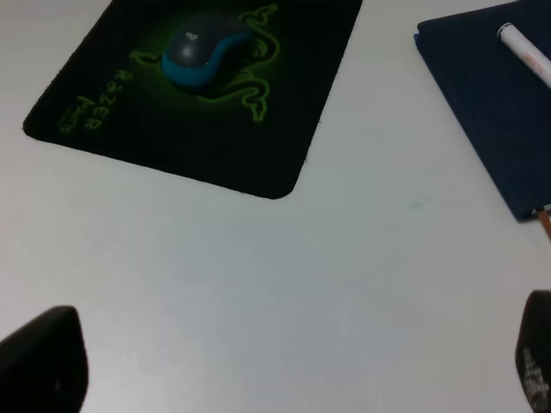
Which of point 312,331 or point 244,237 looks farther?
point 244,237

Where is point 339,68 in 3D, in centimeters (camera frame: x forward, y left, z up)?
(47.9, -5.4, 12.9)

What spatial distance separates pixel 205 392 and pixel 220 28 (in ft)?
0.998

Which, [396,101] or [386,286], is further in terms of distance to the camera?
[396,101]

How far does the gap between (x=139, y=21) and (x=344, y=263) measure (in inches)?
12.86

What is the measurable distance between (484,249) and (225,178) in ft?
0.664

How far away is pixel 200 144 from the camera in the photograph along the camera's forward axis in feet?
1.440

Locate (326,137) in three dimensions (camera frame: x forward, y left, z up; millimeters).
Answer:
(438, -39, 61)

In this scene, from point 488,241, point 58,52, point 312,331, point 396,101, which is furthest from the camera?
point 58,52

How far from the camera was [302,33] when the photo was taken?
1.654 ft

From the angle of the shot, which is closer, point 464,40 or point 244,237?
point 244,237

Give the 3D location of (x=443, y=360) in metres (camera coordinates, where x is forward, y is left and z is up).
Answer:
(0.341, -0.106, -0.098)

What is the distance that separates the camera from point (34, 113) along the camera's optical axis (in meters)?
0.465

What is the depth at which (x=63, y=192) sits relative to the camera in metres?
0.422

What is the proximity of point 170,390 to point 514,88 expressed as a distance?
358 mm

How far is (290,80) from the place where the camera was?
472 millimetres

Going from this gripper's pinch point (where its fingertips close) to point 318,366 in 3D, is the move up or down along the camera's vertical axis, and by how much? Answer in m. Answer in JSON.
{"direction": "down", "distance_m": 0.072}

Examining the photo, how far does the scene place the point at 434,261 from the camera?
376 millimetres

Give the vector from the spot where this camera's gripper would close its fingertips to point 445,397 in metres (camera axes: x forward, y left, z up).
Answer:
(0.205, -0.100, -0.087)

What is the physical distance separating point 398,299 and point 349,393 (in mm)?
73

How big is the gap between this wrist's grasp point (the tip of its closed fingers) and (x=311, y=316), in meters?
0.240

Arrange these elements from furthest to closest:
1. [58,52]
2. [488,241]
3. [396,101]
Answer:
[58,52] > [396,101] > [488,241]

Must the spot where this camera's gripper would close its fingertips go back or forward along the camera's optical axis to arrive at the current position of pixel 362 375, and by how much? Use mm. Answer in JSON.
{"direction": "forward", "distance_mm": 214}

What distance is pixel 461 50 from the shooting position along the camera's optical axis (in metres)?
0.465

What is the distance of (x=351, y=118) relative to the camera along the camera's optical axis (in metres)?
0.448

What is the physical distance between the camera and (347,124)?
0.445 meters

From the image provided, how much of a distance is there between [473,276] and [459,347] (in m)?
0.054
